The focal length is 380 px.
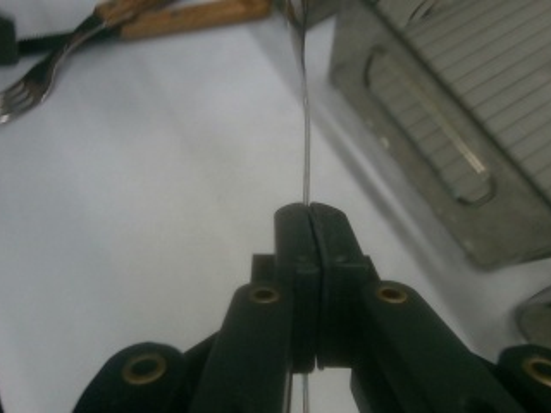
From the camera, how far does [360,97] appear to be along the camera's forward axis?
0.686ft

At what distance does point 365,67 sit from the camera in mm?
187

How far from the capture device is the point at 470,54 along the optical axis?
23.6 centimetres

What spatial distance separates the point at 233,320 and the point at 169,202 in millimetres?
160

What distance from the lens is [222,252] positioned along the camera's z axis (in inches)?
8.04

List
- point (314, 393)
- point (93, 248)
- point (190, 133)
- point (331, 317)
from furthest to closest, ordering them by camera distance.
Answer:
1. point (190, 133)
2. point (93, 248)
3. point (314, 393)
4. point (331, 317)

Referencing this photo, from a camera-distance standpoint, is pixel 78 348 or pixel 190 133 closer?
pixel 78 348

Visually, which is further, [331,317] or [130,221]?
[130,221]

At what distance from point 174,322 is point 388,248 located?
0.120 metres

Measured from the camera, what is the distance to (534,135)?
0.219 meters

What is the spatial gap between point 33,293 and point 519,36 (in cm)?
32.8

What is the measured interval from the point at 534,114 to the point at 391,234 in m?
0.117

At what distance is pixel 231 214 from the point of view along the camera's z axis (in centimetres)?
21.1

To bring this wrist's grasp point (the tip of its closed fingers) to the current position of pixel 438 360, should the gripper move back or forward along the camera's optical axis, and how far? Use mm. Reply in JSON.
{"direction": "back", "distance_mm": 58}

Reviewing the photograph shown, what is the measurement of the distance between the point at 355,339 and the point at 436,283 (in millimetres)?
138

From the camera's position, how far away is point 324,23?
248 mm

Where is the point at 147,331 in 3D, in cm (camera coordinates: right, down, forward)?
(-6.6, 6.5, 19.3)

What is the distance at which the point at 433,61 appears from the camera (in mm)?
235

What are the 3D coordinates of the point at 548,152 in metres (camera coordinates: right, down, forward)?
(0.158, -0.031, 0.216)

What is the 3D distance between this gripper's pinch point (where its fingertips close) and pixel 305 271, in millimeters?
34

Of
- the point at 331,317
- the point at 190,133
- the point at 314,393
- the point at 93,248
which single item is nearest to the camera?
the point at 331,317

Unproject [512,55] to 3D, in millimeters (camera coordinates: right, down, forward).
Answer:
(149, -95, 235)

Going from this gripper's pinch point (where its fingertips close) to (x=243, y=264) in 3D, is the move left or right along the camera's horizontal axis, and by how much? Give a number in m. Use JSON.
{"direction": "left", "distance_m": 0.025}

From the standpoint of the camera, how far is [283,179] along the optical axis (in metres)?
0.216

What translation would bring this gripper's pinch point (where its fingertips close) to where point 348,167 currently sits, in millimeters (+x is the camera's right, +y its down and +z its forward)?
(34, -29, 105)

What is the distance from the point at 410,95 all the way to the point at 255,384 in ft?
0.490

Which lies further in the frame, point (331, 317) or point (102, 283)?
point (102, 283)
